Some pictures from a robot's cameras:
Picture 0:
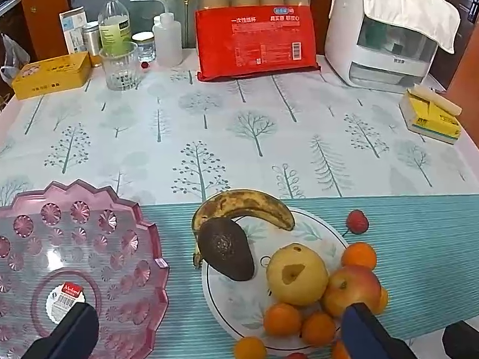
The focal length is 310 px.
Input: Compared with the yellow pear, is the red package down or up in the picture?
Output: Up.
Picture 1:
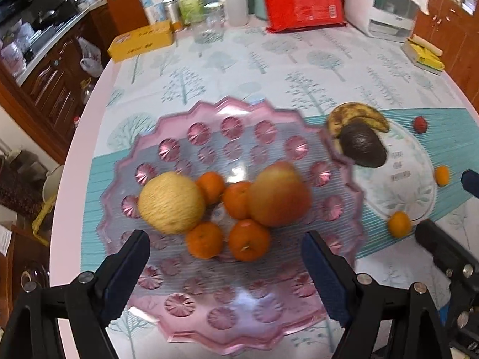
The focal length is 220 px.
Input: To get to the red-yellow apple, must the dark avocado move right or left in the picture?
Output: Left.
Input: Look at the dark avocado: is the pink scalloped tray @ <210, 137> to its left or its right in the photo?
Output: Left.
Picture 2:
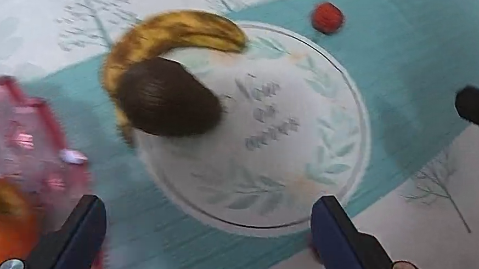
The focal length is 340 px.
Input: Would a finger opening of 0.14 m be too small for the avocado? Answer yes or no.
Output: No.
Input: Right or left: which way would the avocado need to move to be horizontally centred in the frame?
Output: Right.
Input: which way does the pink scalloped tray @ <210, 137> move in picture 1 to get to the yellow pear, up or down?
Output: Down.
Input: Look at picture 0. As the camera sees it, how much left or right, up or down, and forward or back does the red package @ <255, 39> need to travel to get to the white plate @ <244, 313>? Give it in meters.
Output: Left: 0.047 m, then down: 0.484 m, then back: 0.219 m.
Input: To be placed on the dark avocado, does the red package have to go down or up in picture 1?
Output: Down.
